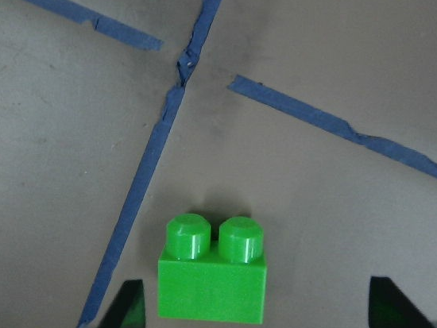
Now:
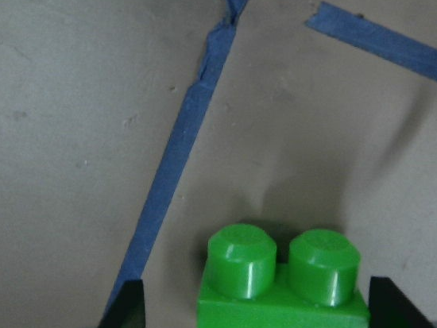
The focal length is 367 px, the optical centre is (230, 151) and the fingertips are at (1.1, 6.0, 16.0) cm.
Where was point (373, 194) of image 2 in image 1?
[273, 194]
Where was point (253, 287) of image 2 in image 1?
[195, 251]
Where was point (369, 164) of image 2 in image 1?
[269, 175]
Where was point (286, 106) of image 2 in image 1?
[217, 137]
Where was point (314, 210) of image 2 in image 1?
[236, 204]
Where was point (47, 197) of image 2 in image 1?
[57, 196]
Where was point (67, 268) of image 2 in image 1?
[70, 246]
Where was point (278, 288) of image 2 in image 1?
[212, 253]
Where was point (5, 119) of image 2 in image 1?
[32, 143]
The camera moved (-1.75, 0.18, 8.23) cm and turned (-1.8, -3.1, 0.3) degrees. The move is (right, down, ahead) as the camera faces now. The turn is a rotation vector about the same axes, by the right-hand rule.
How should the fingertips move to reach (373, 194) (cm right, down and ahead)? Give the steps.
In image 1: (273, 194)
Lens distortion: small
With the camera's turn undone = (273, 194) rotated by (1.8, 3.1, -0.3) degrees = (293, 182)
Disparity in x = 293 - 373 = -80 px
Pixels from centre = 293 - 230 = 63 px
Depth = (focal length * move right - pixels from centre * move ahead) / disparity = (367 * (-1.75) - 63 * 8.23) / (-80) = (-642.25 - 518.49) / (-80) = -1160.74 / (-80) = 14.5 cm
Right of the camera = (x - centre x) * depth / focal length = (373 - 230) * 14.5 / 367 = 5.6 cm
Down from the camera = (y - centre y) * depth / focal length = (194 - 151) * 14.5 / 367 = 1.7 cm
Offset = (right, down, depth) - fingertips = (5.6, 1.7, 14.5) - (1.1, 6.0, 16.0) = (4.5, -4.3, -1.5) cm
Would closing now pinch that exact spot? no
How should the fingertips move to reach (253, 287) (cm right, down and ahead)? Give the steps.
In image 1: (195, 251)
Lens distortion: small
With the camera's turn undone = (195, 251) rotated by (1.8, 3.1, -0.3) degrees = (216, 239)
Disparity in y = 239 - 287 = -48 px
Pixels from centre = 239 - 151 = 88 px
Depth = (focal length * move down - pixels from centre * move ahead) / disparity = (367 * 0.18 - 88 * 8.23) / (-48) = (66.06 - 724.24) / (-48) = -658.18 / (-48) = 13.7 cm
Right of the camera = (x - centre x) * depth / focal length = (253 - 230) * 13.7 / 367 = 0.9 cm
Down from the camera = (y - centre y) * depth / focal length = (287 - 151) * 13.7 / 367 = 5.1 cm
Offset = (right, down, depth) - fingertips = (0.9, 5.1, 13.7) - (1.1, 6.0, 16.0) = (-0.2, -0.9, -2.3) cm
Would closing now pinch that exact spot? maybe
